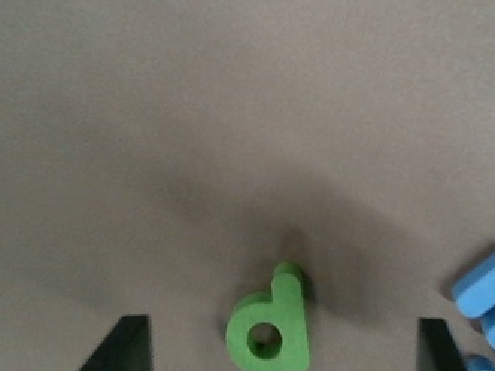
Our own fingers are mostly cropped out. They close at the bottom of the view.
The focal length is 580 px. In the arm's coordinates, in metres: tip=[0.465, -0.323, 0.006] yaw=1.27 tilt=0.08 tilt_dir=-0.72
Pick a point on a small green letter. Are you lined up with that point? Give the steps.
Small green letter: at (279, 310)
Going straight down, the gripper lands at: (284, 352)
Gap right in the image ~ -0.001 m
Gap up in the image ~ 0.012 m
Image right, in the arm's axes = (cos(yaw), sin(yaw)) = (cos(1.27), sin(1.27)) = (0.296, 0.955)
Image up, in the arm's axes = (-sin(yaw), cos(yaw)) = (-0.955, 0.296)
Move = gap right * image right + gap up * image up = -0.001 * (0.296, 0.955) + 0.012 * (-0.955, 0.296) = (-0.012, 0.003) m
Goal = tip + move = (0.465, -0.323) + (-0.012, 0.003) = (0.453, -0.320) m
Length of the move = sqrt((-0.012)**2 + 0.003**2) = 0.012 m
Lined up (within 0.02 m)? 0.012 < 0.02, so yes
